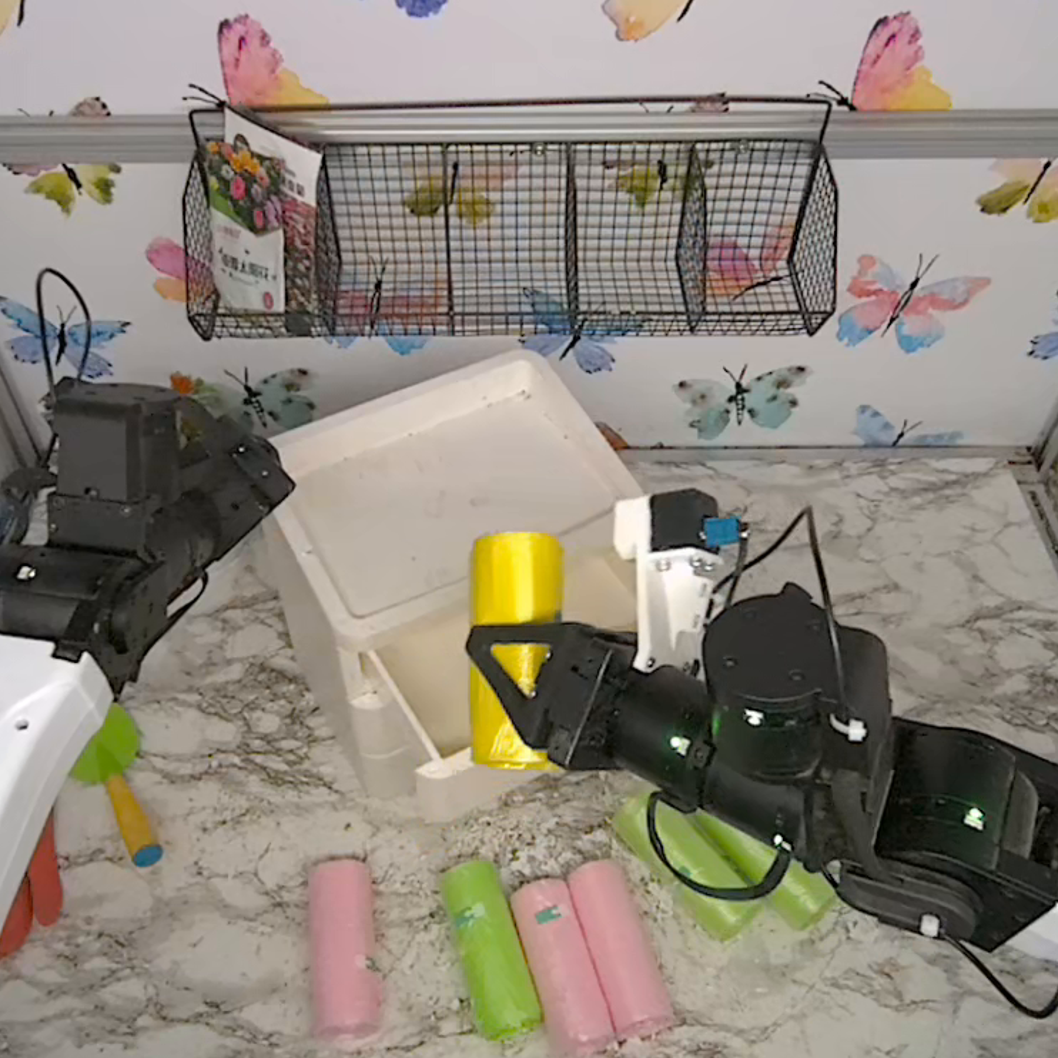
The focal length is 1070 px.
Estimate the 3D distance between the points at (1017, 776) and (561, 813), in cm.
54.0
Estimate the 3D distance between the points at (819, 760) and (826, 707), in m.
0.03
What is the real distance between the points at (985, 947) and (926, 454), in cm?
90.8
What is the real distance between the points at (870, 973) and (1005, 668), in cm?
35.5
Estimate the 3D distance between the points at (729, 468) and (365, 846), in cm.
59.8
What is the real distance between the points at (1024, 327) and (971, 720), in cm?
43.5
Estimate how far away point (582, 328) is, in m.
1.14
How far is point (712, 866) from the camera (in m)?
0.88
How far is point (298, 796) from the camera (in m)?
0.97
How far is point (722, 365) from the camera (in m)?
1.19
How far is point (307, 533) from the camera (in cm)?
82.0
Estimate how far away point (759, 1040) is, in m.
0.83
